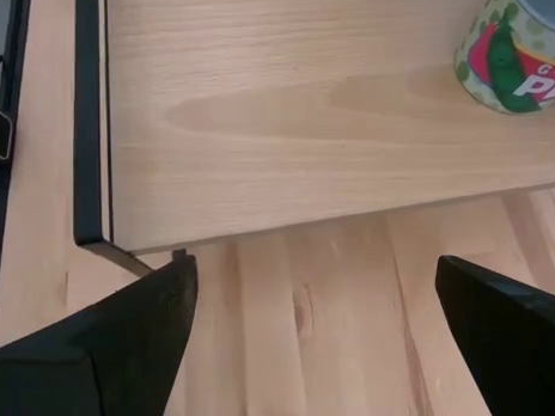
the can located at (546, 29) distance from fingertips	15.0 cm
